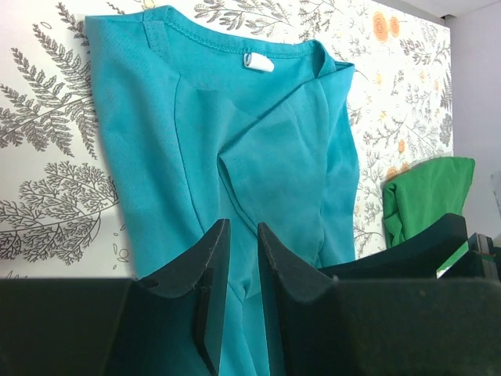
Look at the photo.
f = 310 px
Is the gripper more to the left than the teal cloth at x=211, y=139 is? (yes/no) No
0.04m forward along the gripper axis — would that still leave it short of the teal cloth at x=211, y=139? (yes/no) Yes
